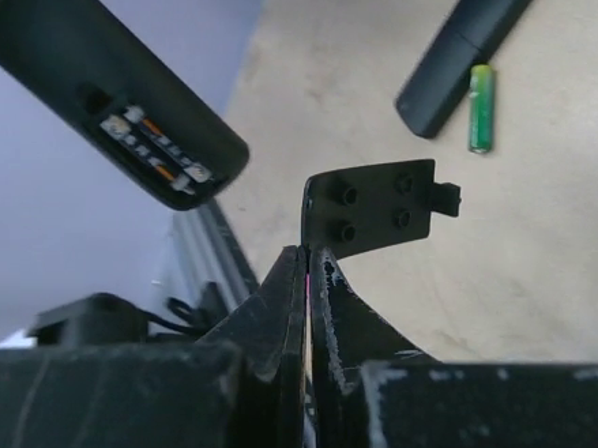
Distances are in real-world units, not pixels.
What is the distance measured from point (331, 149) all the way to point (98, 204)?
38.7cm

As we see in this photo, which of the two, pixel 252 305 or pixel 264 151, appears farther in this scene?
pixel 264 151

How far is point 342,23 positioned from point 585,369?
409mm

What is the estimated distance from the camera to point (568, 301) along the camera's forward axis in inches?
8.06

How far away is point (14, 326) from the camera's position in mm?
697

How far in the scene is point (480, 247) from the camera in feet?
0.816

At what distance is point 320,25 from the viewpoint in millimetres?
442

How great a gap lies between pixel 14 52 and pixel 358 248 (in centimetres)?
14.2

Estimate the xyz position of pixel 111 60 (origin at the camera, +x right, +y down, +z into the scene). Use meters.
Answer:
(-0.069, -0.060, 0.196)

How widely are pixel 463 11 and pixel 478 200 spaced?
99 mm

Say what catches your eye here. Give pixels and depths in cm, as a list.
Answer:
- small black back cover [375, 206]: 15.7 cm

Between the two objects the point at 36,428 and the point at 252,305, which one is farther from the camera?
the point at 252,305

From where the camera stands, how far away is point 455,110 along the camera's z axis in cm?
27.7

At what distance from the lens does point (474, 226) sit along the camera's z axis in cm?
25.4

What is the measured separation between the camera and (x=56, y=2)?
18.4 centimetres

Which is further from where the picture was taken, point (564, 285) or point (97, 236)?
point (97, 236)

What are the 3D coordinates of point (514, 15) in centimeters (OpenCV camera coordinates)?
(10.3, -9.9, 24.6)

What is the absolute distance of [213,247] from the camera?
22.43 inches
